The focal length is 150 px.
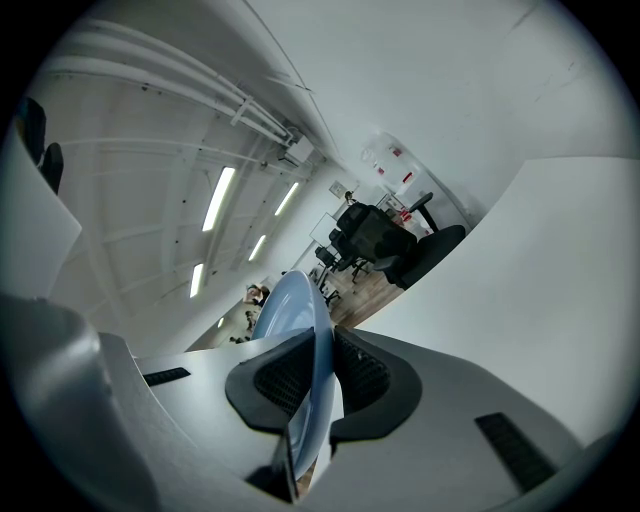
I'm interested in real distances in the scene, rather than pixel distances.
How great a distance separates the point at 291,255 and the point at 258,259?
1.310 metres

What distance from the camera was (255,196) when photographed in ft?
12.516

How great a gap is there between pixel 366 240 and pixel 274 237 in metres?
4.494

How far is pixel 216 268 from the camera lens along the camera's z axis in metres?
4.317

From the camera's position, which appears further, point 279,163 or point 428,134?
point 279,163

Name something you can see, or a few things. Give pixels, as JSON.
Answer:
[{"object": "plate", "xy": [300, 305]}]

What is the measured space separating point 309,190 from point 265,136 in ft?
7.886

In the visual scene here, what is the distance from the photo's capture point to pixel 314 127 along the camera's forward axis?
2252 mm

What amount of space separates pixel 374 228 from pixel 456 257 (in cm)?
91.3

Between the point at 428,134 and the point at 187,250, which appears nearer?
the point at 428,134

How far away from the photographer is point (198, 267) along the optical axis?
2.629 meters

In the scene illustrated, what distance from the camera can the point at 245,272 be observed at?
5236mm

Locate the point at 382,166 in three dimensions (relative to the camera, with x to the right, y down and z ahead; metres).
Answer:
(0.446, -0.718, 1.088)

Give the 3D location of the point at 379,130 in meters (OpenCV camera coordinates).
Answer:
(0.417, -1.001, 0.979)

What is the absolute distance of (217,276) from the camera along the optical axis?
15.025 feet

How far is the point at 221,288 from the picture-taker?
4432mm

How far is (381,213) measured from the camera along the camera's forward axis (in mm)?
1254
